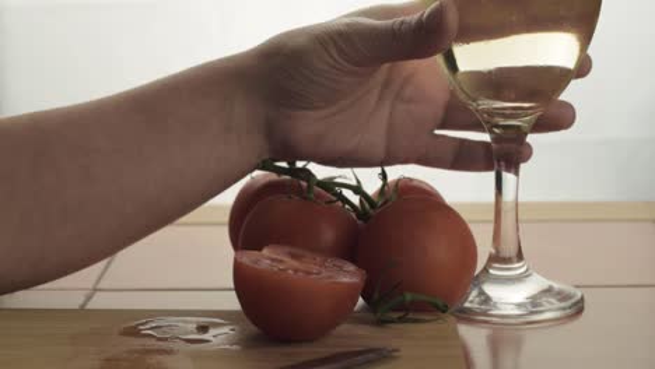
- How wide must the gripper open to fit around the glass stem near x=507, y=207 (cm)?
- 1.2 cm
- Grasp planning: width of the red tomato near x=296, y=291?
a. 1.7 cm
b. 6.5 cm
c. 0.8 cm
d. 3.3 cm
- b
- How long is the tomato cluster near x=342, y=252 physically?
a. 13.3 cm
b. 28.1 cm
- a
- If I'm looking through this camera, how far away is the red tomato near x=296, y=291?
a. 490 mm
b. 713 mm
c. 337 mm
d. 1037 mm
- d
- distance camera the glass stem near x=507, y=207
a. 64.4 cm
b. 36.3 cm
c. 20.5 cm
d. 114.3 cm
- d
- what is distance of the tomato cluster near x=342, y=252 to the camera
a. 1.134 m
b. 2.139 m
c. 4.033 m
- a
